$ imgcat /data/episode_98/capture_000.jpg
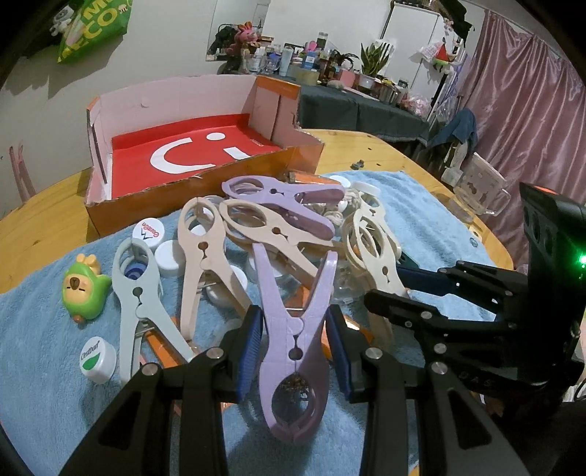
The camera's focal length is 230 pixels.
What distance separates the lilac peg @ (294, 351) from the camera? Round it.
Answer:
I'd estimate 11 centimetres.
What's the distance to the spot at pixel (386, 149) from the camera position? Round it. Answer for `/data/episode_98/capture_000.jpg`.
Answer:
Around 50 centimetres.
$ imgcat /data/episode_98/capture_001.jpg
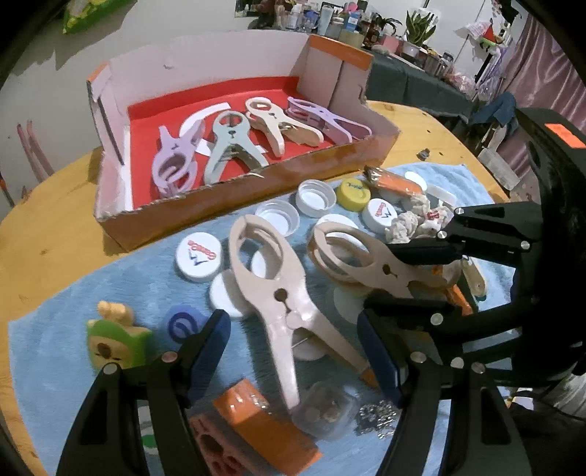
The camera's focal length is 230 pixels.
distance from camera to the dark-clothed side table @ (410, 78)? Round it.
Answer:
The camera is 54 centimetres from the dark-clothed side table @ (410, 78).
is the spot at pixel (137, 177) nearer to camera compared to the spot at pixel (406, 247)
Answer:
No
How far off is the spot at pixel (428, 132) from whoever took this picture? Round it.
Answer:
35 centimetres, roughly.
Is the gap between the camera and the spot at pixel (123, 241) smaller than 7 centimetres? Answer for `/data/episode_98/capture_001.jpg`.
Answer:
No
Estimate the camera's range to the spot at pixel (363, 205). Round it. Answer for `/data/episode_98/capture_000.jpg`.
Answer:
23 centimetres, roughly.
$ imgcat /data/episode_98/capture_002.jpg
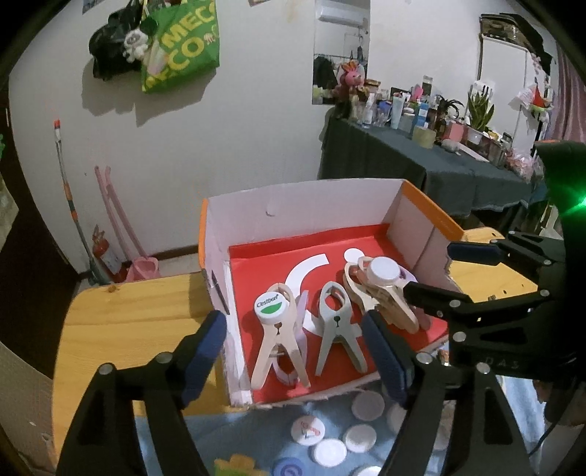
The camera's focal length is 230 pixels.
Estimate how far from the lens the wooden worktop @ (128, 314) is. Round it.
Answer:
It's roughly 25 centimetres from the lens.
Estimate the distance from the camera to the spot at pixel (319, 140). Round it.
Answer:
Close to 104 centimetres.
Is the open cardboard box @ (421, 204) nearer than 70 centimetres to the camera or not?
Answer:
Yes
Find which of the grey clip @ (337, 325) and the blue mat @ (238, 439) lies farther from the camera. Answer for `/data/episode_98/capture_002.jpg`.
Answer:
My answer is the grey clip.
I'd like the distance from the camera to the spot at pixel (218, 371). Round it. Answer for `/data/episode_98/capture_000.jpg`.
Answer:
The camera is 7 centimetres from the spot at pixel (218, 371).
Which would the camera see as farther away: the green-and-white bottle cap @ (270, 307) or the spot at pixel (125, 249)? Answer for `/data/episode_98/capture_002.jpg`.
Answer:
The spot at pixel (125, 249) is further.
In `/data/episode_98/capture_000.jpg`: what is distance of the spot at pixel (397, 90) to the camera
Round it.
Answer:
About 90 centimetres.
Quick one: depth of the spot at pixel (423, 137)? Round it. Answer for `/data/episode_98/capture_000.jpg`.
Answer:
Depth: 122 centimetres.
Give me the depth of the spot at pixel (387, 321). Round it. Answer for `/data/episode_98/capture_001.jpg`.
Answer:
The spot at pixel (387, 321) sits about 12 centimetres away.
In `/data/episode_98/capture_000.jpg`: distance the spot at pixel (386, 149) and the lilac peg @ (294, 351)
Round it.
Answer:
About 57 centimetres apart.
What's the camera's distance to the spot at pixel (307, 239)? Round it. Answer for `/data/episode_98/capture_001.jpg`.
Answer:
Looks like 16 centimetres.
